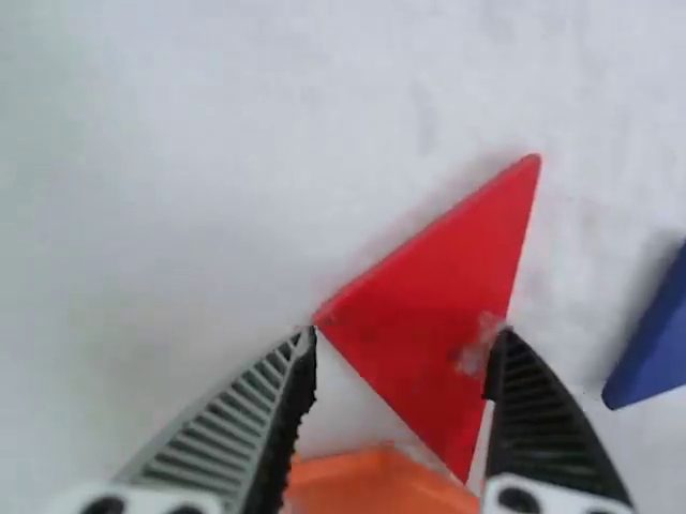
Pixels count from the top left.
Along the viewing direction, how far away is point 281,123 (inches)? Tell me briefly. It's about 4.8 inches away.
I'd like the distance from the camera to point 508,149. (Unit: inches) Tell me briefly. Estimated at 4.7 inches.
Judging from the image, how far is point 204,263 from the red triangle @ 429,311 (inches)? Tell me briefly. Close to 2.5 inches.
